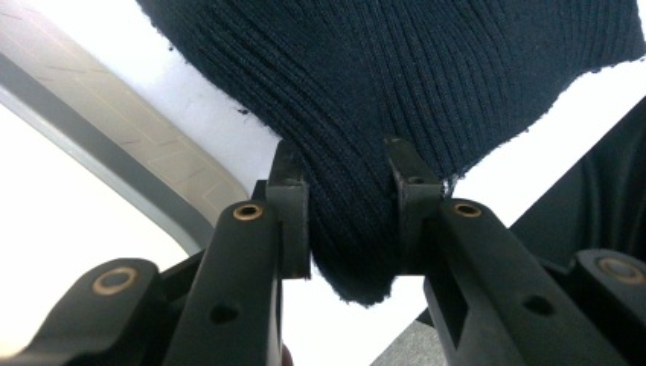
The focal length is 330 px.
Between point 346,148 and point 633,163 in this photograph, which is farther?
point 633,163

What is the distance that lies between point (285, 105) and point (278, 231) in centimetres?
4.1

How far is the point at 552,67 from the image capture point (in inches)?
5.28

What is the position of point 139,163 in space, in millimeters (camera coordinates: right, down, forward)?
(-59, -6, 106)

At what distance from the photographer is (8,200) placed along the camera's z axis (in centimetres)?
18.3

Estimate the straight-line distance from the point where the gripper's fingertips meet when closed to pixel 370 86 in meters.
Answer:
0.03

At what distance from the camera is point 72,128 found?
96 millimetres

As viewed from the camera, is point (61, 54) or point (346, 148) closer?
point (346, 148)

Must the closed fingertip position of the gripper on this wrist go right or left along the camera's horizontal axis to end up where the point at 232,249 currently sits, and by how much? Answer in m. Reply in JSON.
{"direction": "left", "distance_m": 0.023}

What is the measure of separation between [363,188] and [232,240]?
41 millimetres

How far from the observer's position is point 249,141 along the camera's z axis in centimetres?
18.1

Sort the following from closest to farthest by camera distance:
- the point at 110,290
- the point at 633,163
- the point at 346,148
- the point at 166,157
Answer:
the point at 110,290, the point at 346,148, the point at 166,157, the point at 633,163

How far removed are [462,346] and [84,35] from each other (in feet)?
0.68

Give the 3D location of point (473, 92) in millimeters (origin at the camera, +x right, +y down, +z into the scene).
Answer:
(57, -35, 125)

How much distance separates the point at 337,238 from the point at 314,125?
0.110ft

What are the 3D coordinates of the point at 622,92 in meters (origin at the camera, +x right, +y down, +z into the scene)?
(0.159, -0.048, 0.174)

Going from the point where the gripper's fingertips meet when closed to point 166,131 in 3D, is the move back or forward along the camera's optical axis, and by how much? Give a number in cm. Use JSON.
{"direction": "forward", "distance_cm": 5.3}

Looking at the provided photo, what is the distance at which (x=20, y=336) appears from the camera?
20.6 centimetres

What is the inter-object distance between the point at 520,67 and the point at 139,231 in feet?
0.68

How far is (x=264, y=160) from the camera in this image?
0.18 metres

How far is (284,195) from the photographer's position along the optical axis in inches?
3.26

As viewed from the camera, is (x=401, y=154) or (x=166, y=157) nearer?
(x=401, y=154)

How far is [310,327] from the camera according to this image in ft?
0.68

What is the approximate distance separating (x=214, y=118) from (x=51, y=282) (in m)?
0.14

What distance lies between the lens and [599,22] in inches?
5.30

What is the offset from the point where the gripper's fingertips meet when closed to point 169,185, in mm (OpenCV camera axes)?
(-61, 5, 12)

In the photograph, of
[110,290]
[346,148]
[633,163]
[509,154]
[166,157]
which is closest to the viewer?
[110,290]
